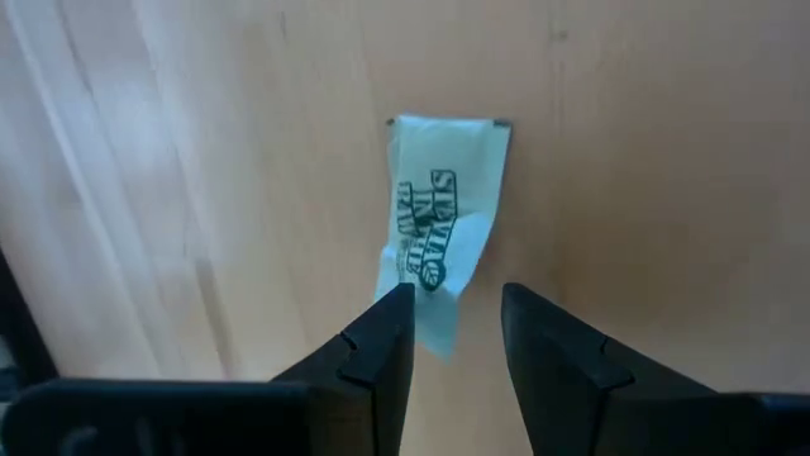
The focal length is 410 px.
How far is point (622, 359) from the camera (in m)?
0.065
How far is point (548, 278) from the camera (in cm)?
10.5
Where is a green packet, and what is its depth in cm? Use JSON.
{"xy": [446, 151], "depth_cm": 10.4}
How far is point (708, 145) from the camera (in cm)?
8.1
